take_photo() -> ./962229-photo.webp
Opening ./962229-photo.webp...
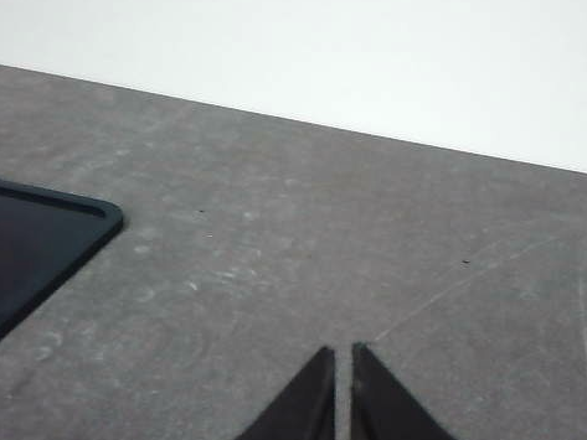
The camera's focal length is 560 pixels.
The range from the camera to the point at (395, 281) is 420 mm.
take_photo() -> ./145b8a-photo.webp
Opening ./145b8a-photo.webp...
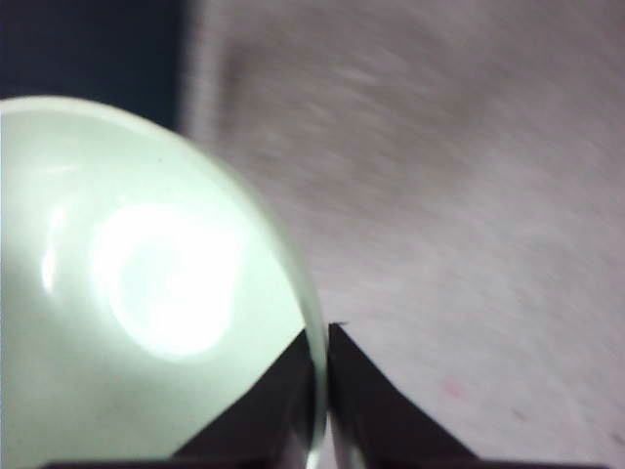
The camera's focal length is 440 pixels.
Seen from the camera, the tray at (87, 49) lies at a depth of 241 mm.
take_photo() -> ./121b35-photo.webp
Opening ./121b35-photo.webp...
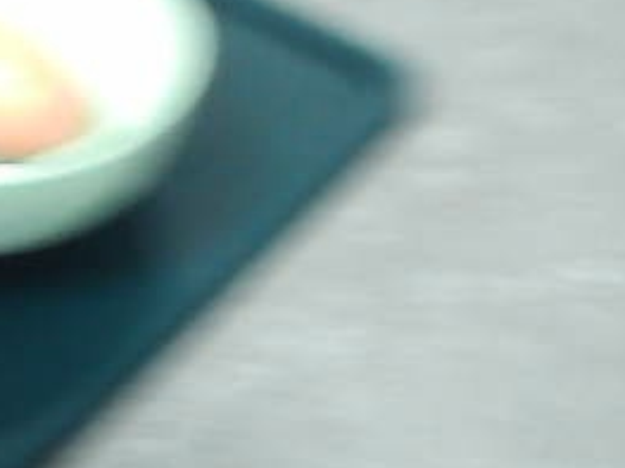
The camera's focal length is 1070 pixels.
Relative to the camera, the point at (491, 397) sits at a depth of 332 mm.
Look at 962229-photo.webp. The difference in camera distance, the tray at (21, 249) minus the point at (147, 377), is 89 mm.
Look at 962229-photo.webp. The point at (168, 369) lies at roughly 315 mm from the camera.
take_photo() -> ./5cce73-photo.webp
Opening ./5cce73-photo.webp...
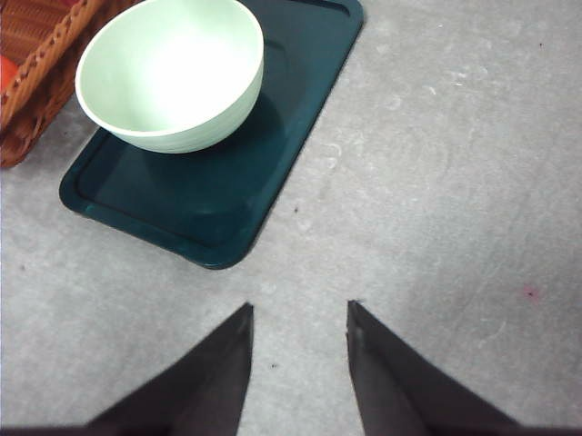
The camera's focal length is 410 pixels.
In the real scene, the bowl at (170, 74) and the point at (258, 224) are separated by 155 mm, point to point.
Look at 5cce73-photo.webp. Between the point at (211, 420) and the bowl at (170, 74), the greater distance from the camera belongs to the bowl at (170, 74).
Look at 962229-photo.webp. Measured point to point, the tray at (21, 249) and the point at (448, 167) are 456 mm apart.
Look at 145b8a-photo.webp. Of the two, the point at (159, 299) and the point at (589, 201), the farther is the point at (589, 201).
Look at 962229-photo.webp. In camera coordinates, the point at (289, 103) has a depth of 729 mm.
